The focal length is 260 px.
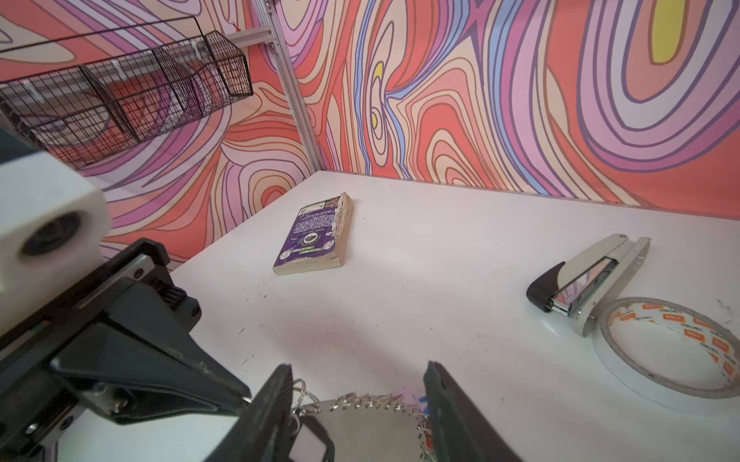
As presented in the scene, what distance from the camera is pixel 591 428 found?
0.215 meters

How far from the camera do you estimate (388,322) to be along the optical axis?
344 mm

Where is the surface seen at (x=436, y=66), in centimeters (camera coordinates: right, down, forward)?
(16.0, -29.8, 50.6)

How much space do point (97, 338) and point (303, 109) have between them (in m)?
0.793

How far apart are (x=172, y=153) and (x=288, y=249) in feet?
1.231

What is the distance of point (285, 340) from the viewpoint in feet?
1.200

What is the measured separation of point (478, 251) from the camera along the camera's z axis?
399mm

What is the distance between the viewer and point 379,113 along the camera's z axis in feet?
2.112

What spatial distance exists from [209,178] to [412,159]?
0.522 m

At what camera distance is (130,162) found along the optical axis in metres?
0.556

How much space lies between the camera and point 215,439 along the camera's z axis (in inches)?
11.33

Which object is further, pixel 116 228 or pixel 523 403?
pixel 116 228

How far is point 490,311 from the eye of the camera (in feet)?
1.044

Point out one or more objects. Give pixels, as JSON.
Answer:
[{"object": "black-rimmed tag", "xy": [310, 442]}]

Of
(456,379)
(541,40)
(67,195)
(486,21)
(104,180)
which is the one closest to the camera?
(67,195)

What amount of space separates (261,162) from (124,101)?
0.314m

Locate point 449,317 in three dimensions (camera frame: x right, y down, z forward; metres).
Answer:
(0.120, 0.104, 0.327)

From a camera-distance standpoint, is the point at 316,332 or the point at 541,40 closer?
the point at 316,332
